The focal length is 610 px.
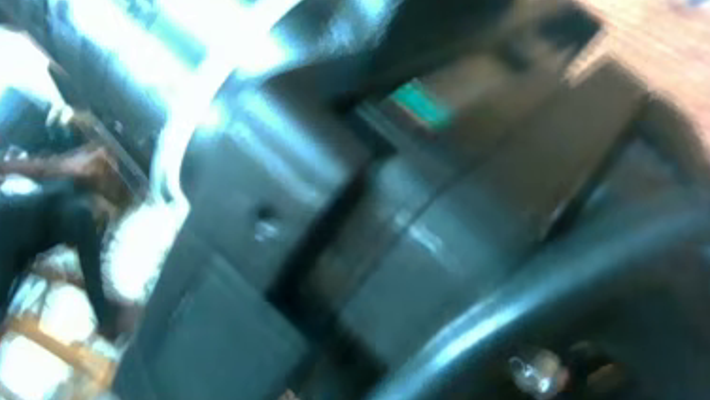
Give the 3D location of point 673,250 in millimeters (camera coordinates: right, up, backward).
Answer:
(34, -5, -67)

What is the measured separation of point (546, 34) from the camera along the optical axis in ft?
0.34

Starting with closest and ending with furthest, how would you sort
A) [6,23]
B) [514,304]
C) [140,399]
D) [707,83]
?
[514,304], [140,399], [6,23], [707,83]

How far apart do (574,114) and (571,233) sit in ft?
0.06

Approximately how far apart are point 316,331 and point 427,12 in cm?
4.2

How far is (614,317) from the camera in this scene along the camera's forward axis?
0.226 ft

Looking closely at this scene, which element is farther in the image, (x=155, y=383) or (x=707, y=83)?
(x=707, y=83)

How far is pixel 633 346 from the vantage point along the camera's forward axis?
7.1 cm

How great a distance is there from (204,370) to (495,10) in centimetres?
6.6

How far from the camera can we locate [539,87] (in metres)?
0.08

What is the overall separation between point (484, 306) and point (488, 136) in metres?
0.02

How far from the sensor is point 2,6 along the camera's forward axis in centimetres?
10.4

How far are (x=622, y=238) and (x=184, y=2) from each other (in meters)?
0.07

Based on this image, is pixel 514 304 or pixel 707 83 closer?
pixel 514 304

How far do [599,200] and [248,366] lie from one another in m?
0.04

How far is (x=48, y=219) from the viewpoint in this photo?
1732 millimetres

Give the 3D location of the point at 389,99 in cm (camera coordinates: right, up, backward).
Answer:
(0.3, 1.0, -6.1)

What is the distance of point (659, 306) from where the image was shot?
67 mm

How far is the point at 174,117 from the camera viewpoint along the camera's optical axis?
0.09 meters

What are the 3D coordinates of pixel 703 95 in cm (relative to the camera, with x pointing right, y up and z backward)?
(19.5, 5.8, -35.8)

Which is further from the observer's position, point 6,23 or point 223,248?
point 6,23

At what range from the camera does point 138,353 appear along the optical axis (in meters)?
0.07

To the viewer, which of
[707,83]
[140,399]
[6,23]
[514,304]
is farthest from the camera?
[707,83]
